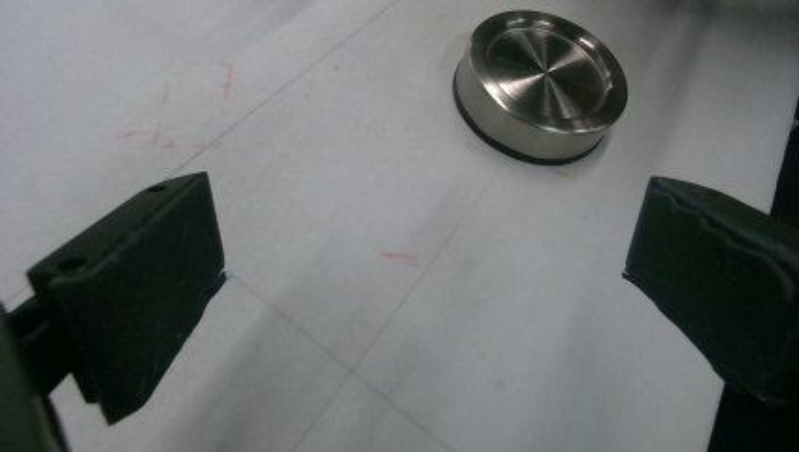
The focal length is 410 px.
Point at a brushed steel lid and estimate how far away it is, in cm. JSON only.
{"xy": [539, 74], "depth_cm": 17.2}
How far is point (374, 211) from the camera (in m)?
0.152
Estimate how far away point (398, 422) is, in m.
0.123
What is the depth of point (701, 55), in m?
0.228
